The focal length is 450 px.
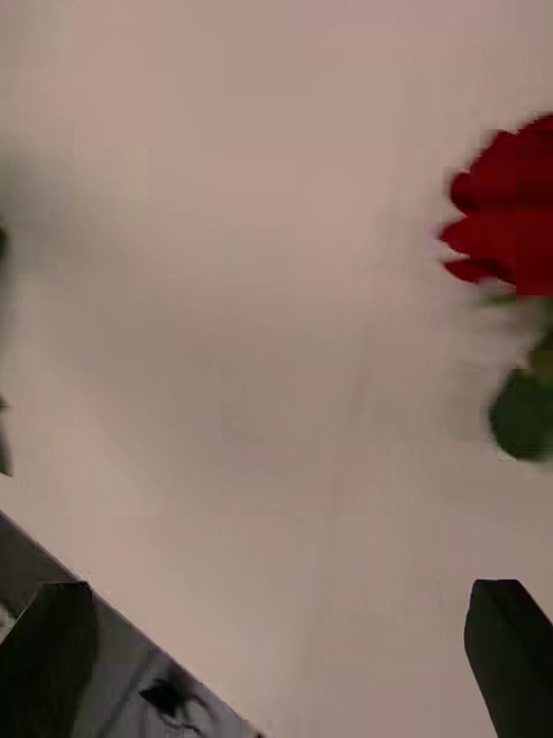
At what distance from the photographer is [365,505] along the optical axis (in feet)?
0.912

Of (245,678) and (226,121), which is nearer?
(226,121)

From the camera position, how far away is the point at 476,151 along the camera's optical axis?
0.687 feet

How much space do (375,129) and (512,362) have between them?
13.8cm

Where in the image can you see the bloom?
(506, 220)

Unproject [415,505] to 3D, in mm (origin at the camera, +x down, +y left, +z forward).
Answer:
(77, -83, 259)

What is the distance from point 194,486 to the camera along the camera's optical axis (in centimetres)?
37.0

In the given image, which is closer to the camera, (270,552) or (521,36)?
(521,36)

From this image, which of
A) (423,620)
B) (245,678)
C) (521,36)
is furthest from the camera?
(245,678)

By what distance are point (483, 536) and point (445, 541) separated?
0.021 meters

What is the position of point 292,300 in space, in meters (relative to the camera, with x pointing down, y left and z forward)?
(-0.044, -0.013, 0.283)

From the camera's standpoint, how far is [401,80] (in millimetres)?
223

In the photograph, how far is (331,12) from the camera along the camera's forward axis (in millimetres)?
237

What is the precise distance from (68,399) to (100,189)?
8.29 inches

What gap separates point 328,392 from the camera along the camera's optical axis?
279 mm

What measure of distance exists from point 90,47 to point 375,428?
14.21 inches

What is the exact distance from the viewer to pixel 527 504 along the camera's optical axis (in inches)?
8.80

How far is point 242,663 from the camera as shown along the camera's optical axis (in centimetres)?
37.6
